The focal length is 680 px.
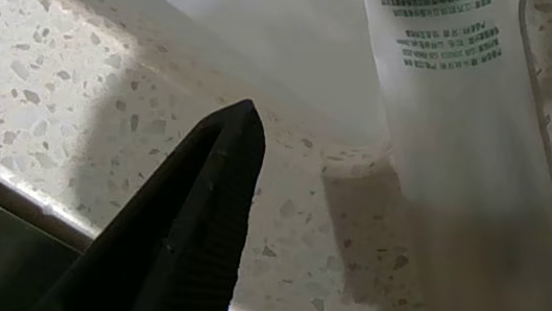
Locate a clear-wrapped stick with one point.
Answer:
[470, 196]

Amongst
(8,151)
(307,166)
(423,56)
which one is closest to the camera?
(423,56)

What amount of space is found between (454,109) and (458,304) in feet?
0.170

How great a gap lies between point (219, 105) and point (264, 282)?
0.162 ft

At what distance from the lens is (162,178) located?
0.110 m

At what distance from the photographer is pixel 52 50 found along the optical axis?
17.7cm

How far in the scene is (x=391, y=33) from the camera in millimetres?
148

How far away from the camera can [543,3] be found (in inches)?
5.48

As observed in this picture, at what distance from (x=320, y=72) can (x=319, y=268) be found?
55 mm

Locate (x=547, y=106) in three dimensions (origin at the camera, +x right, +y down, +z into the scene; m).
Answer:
(0.062, -0.011, 0.147)

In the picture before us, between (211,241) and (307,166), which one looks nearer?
(211,241)

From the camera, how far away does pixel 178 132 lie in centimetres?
17.5

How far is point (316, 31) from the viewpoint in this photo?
214 mm

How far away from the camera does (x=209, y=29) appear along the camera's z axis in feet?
0.614

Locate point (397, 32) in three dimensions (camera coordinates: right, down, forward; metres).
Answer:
(0.027, -0.027, 0.146)

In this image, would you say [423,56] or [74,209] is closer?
[423,56]

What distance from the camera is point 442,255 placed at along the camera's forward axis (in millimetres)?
163
